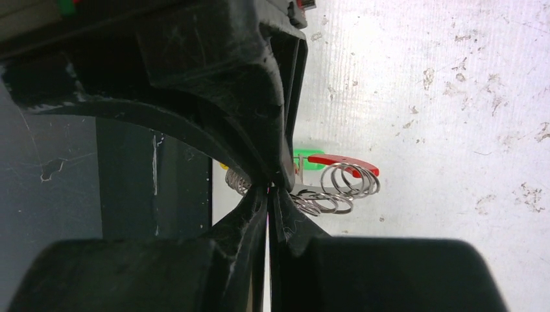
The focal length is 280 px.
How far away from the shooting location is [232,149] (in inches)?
4.42

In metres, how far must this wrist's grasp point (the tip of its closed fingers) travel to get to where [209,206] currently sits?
0.197

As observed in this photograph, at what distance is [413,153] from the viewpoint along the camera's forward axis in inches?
11.90

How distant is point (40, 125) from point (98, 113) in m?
0.342

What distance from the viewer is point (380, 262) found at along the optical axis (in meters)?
0.032

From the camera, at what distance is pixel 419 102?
11.56 inches

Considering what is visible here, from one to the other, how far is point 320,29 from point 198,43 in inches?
10.70

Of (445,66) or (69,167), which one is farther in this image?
(69,167)

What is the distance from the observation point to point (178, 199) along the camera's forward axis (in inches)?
12.99

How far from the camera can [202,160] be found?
321mm

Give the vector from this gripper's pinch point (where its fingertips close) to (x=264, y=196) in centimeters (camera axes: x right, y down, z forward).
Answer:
(-0.1, 0.0, -2.4)

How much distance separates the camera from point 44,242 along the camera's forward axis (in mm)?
353

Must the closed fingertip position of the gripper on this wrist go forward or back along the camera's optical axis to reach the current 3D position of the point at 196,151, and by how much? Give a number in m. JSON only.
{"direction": "forward", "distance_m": 0.170}

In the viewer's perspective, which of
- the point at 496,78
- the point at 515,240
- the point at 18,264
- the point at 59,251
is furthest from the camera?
the point at 18,264

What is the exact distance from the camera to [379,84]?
0.294 meters

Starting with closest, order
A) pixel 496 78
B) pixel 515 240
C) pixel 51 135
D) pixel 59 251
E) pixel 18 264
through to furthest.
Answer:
pixel 59 251
pixel 496 78
pixel 515 240
pixel 51 135
pixel 18 264

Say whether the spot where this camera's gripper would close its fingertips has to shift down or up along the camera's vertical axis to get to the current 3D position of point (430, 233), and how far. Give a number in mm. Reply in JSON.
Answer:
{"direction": "down", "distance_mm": 69}

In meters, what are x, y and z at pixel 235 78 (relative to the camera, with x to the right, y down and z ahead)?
(-0.009, -0.018, 0.066)

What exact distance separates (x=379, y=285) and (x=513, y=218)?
0.377 m

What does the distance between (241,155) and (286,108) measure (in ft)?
0.113

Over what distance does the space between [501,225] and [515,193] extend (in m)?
0.038

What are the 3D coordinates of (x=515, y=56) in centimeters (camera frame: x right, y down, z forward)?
(24.4, -10.0, 28.0)

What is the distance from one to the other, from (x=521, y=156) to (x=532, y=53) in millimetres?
105

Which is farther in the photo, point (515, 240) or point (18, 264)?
point (18, 264)

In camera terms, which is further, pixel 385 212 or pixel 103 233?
pixel 103 233

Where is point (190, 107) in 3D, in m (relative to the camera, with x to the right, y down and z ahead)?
(-0.026, -0.015, 0.088)

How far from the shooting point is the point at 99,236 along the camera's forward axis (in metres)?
0.345
